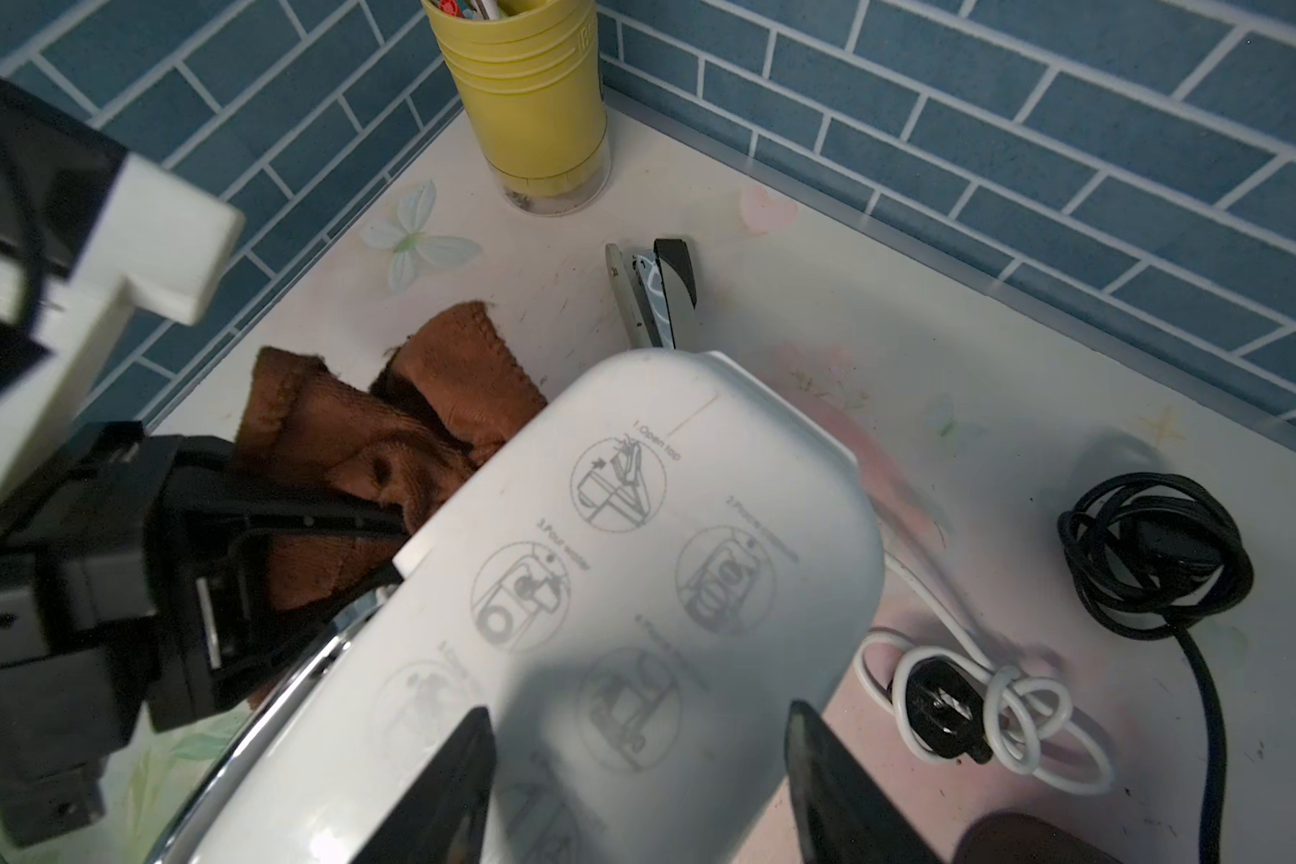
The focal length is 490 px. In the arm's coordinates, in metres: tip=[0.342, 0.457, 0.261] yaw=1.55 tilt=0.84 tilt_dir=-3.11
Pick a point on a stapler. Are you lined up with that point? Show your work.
Stapler: at (654, 291)
Spot straight below the gripper: (632, 722)
Offset right in the picture ≈ 0.005 m
Offset up in the picture ≈ 0.263 m
Picture right, in the arm's axes = (cos(yaw), sin(yaw)) = (cos(1.55), sin(1.55)) = (0.021, 1.000)
Picture up, in the arm's axes = (-sin(yaw), cos(yaw)) = (-1.000, 0.021)
Move = offset right × picture right + offset up × picture up = 0.005 × (0.021, 1.000) + 0.263 × (-1.000, 0.021) = (-0.263, 0.011) m
Goal = tip + move = (0.342, 0.457) + (-0.263, 0.011) = (0.079, 0.468) m
Length of the move = √((-0.263)² + 0.011²) = 0.263 m
Lined up (within 0.02 m)? 0.263 ≥ 0.02, so no
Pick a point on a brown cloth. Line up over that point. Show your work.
Brown cloth: at (351, 449)
Spot straight below the gripper: (632, 722)
Offset right in the picture ≈ -0.080 m
Offset up in the picture ≈ 0.061 m
Picture right, in the arm's axes = (cos(yaw), sin(yaw)) = (cos(1.55), sin(1.55)) = (0.021, 1.000)
Picture up, in the arm's axes = (-sin(yaw), cos(yaw)) = (-1.000, 0.021)
Move = offset right × picture right + offset up × picture up = -0.080 × (0.021, 1.000) + 0.061 × (-1.000, 0.021) = (-0.063, -0.079) m
Goal = tip + move = (0.342, 0.457) + (-0.063, -0.079) = (0.279, 0.378) m
Length of the move = √((-0.063)² + (-0.079)²) = 0.101 m
Already lined up (within 0.02 m)? 0.101 ≥ 0.02, so no
